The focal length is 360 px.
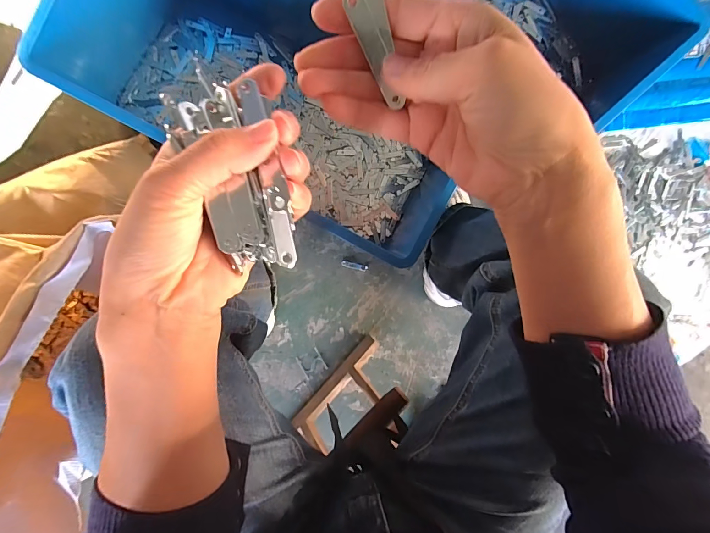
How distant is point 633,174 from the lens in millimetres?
730

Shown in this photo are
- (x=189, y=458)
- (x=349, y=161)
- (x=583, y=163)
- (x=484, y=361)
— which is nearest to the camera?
(x=583, y=163)

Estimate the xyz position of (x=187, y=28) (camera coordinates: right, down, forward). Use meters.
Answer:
(-0.306, -0.434, 0.650)

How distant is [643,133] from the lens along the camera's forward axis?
2.428ft

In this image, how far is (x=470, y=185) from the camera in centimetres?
17.8

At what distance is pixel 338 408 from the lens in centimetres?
74.2

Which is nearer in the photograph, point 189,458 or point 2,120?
point 189,458

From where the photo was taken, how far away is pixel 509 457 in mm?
304

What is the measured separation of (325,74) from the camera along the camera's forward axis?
169 mm

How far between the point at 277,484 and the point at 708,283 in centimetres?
97.3

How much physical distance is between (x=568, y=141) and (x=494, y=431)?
265 mm

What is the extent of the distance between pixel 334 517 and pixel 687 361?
0.891 m

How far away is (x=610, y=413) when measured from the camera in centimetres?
19.4

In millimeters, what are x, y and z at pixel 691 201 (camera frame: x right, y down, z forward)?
(711, -138, 753)

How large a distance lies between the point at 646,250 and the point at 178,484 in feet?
2.901

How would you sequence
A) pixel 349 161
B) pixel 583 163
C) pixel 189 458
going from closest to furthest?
pixel 583 163
pixel 189 458
pixel 349 161

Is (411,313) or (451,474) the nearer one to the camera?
(451,474)

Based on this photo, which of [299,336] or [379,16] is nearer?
[379,16]

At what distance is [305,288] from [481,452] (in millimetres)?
469

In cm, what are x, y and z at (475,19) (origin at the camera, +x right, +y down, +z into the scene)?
(5.1, -10.6, 15.2)

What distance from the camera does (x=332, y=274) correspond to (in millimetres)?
720

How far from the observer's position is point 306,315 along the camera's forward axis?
727 mm

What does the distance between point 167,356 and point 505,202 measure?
177 millimetres
